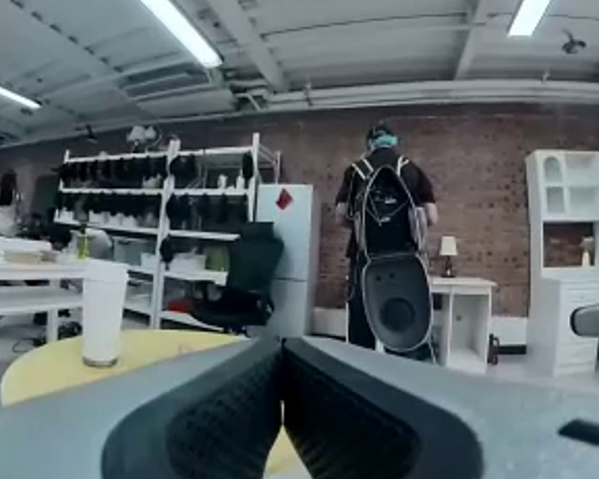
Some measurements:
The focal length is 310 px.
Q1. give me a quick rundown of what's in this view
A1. It's an indoor workspace with a brick wall, loaded white shelves, a fridge and some white furniture. A person wearing a large open backpack stands in the background, facing away from the camera. The gripper's dark fingers are in the foreground, with a yellow table and a white cup to the left.

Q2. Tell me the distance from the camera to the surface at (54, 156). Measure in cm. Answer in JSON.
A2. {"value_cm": 399}

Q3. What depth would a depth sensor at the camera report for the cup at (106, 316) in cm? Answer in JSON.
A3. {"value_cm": 51}

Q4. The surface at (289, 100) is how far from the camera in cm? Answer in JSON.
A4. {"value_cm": 304}

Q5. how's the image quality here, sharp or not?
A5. It's a bit soft and low-res, with wide-angle distortion.

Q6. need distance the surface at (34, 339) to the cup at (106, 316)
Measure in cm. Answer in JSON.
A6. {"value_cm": 232}

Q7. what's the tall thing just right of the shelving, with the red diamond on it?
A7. It looks like a light-colored refrigerator.

